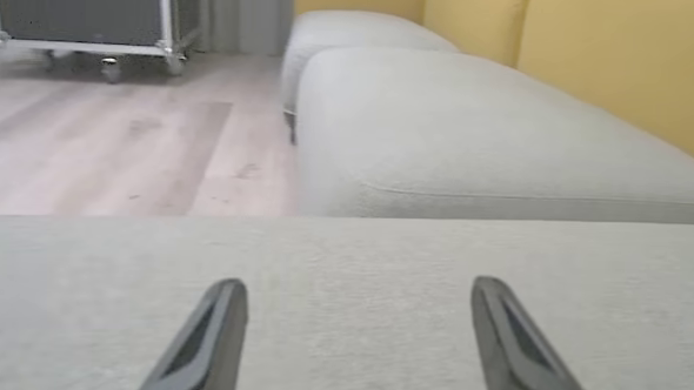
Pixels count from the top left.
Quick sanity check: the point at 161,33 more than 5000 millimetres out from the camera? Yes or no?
No.
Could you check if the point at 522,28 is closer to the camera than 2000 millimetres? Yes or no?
Yes.
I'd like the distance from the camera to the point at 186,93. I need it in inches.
About 96.3 inches.
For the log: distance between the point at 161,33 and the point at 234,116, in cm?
About 61.2 centimetres.
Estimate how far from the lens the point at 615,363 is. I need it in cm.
About 27.8 centimetres.
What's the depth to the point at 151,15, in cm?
About 243.9 centimetres.
